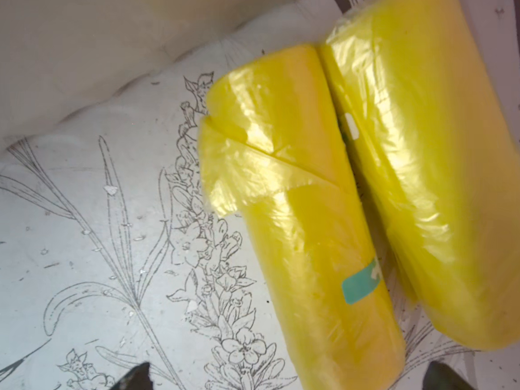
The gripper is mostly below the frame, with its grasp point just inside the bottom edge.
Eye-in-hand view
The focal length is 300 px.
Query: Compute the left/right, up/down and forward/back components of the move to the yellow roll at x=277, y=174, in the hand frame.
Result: Should be 0.5cm left, 5.2cm up and 3.7cm forward.
